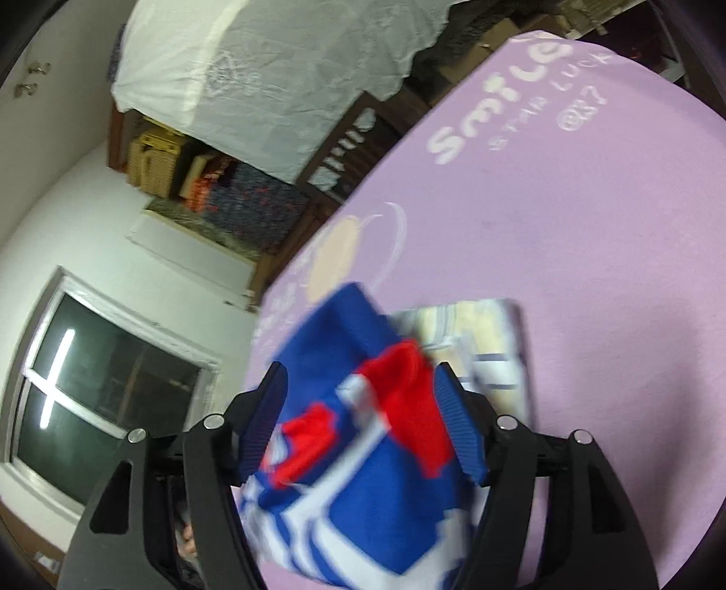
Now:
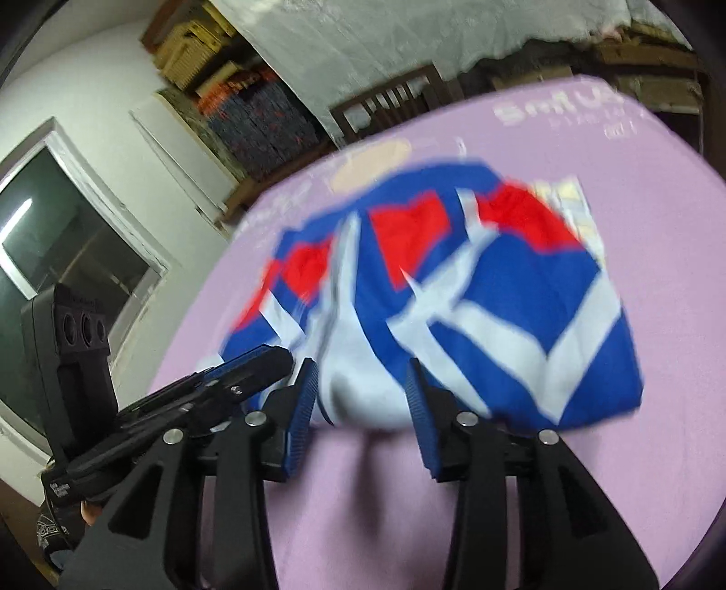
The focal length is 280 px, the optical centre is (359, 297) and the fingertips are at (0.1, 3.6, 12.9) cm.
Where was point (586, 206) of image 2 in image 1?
[513, 360]
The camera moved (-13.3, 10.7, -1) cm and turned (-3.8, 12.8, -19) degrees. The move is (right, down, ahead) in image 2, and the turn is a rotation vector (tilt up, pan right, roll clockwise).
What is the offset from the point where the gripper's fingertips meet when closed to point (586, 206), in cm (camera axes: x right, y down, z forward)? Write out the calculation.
Match in image 1: (513, 360)
Lens distortion: too large to triangulate
Depth by eye ≈ 15.4 cm
Right of the camera ≈ 17.6 cm
Down from the camera ≈ -7.0 cm
From the fingertips = (right, down, depth) − fingertips = (17.6, -7.0, 15.4) − (0.1, 3.6, 12.9) = (17.5, -10.6, 2.5) cm
Would closing now pinch that exact spot? no
